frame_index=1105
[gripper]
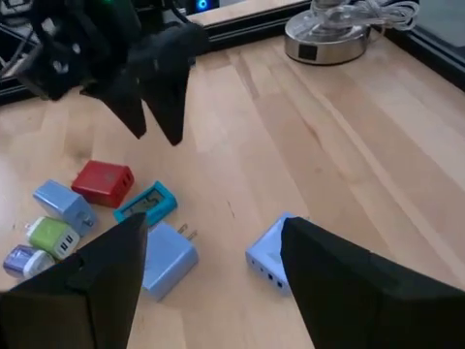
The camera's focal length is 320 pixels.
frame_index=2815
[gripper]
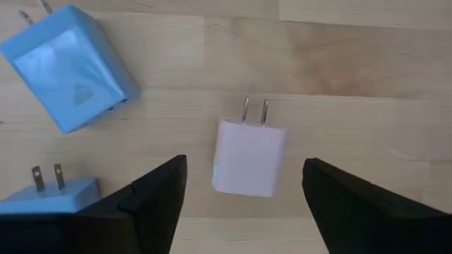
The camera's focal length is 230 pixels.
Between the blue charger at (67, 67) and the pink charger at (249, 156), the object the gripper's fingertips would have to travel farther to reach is the blue charger.
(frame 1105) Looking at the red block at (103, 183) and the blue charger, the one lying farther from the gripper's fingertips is the red block.
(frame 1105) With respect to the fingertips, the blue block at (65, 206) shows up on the left side of the frame.
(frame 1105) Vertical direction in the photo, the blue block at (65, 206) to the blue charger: down.
